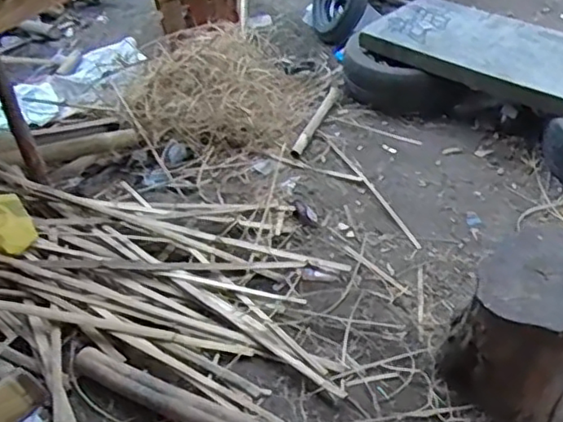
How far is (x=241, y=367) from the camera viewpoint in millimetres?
1536

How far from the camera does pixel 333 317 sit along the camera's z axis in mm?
1669

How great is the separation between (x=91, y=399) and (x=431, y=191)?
1227 mm

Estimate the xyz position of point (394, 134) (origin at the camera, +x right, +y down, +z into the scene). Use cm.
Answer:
(43.1, -29.1, 243.4)

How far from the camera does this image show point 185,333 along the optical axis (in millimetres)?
1587

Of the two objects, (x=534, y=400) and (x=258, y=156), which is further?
(x=258, y=156)

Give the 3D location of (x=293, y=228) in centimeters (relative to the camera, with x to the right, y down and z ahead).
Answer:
(3.7, 5.1, 191.1)

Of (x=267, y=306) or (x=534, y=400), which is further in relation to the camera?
(x=267, y=306)

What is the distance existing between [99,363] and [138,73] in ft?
4.520

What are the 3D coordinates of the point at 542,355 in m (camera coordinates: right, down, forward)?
(0.512, 0.285, 1.232)

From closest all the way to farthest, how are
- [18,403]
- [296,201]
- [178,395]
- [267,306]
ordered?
[18,403] < [178,395] < [267,306] < [296,201]

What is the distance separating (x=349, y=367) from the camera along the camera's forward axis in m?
1.550

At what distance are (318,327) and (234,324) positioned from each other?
0.696ft

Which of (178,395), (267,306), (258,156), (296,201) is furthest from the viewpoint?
(258,156)

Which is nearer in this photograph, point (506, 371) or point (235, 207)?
point (506, 371)

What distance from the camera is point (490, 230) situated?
190.9 centimetres

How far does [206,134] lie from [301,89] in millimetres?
524

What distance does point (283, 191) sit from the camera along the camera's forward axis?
2071 mm

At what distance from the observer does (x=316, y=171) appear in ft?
7.213

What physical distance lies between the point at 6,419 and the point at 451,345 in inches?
36.49

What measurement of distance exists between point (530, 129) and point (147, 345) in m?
1.462

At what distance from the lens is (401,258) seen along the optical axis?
1862mm

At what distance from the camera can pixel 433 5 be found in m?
2.614
